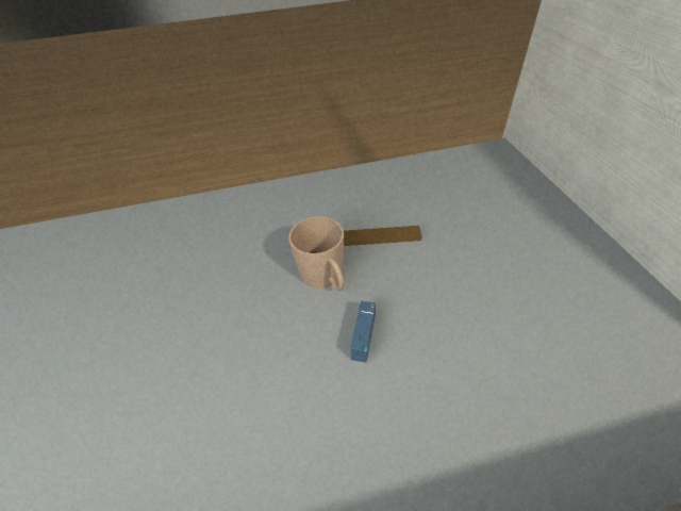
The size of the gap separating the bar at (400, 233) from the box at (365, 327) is 17 centimeters.
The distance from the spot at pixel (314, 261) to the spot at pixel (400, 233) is 22 centimeters.
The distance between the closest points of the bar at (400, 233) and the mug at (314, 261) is 3 centimeters.
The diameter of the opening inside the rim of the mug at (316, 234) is 9 centimeters.
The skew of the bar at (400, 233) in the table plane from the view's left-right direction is 3 deg.
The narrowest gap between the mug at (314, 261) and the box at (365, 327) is 4 centimeters.
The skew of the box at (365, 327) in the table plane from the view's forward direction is 15 deg.
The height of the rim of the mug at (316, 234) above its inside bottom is 10 centimeters.
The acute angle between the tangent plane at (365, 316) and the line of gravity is 90 deg.
